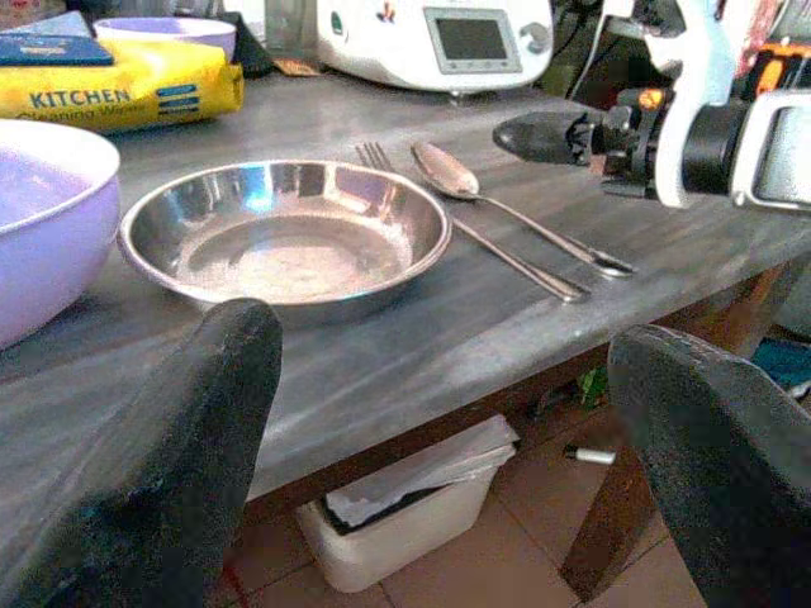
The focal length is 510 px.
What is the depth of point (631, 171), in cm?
28.2
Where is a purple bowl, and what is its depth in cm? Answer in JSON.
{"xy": [57, 170], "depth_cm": 23.8}
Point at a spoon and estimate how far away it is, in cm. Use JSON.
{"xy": [449, 176], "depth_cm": 37.1}
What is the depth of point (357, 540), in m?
0.676
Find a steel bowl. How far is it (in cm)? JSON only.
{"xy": [319, 240], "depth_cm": 29.6}
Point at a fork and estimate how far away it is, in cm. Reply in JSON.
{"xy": [373, 157], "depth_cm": 43.2}
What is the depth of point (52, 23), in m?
0.504
